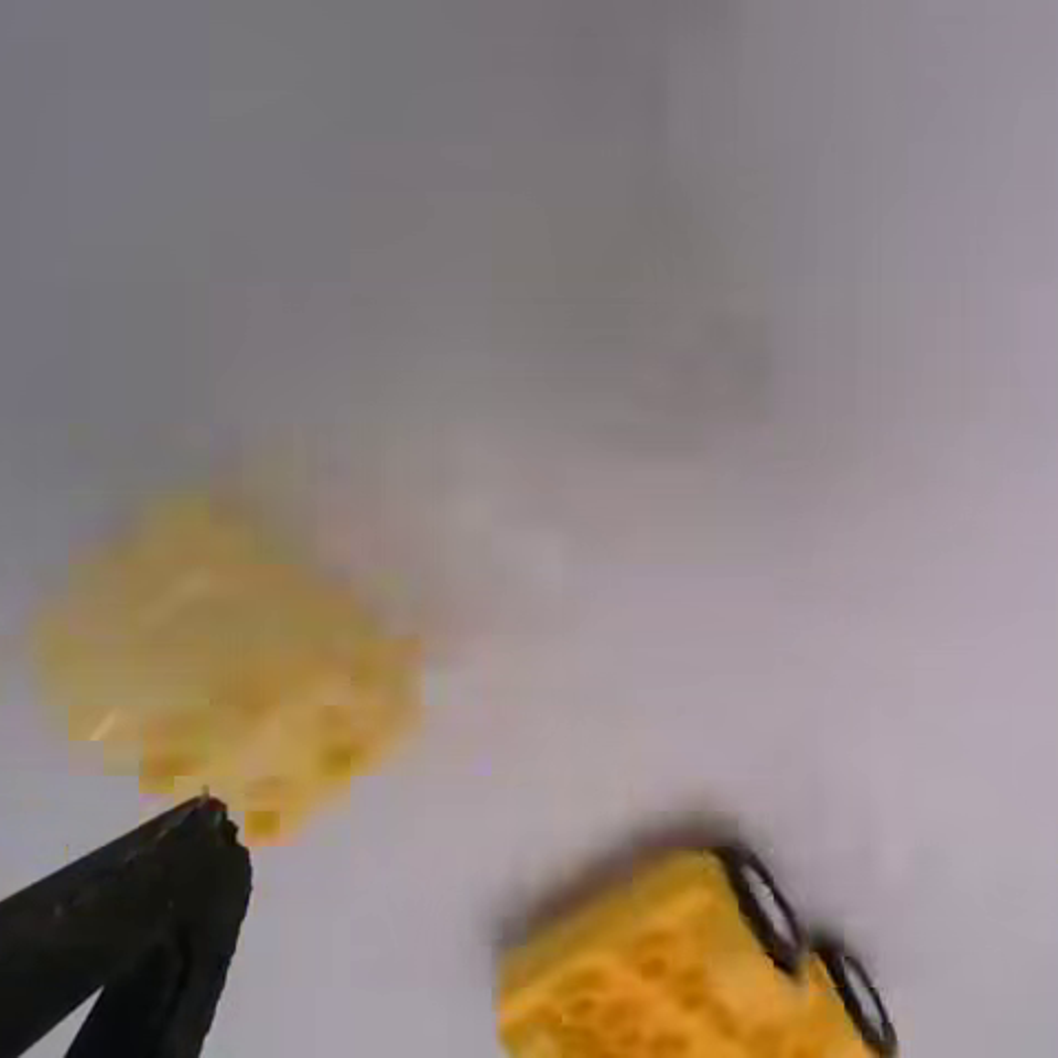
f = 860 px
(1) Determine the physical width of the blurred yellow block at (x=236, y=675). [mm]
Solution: approximately 52 mm
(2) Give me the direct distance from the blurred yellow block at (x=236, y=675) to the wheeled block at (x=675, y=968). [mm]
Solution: approximately 100 mm
